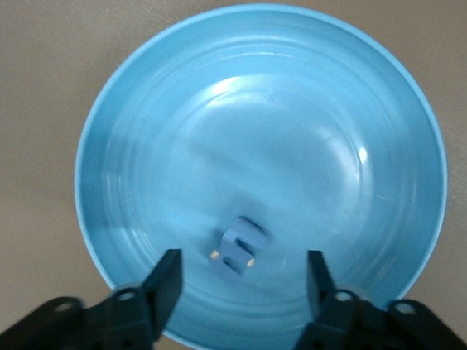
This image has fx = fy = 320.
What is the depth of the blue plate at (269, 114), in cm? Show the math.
Actual size ≈ 19.6 cm
Edges: (89, 251), (426, 99)
Apparent size = √((426 − 89)² + (251 − 99)²) = 370 px
Depth = focal length × actual size ÷ apparent size = 320 × 19.6 ÷ 370 = 17.0 cm
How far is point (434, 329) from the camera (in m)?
0.10
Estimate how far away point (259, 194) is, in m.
0.20
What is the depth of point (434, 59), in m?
0.19
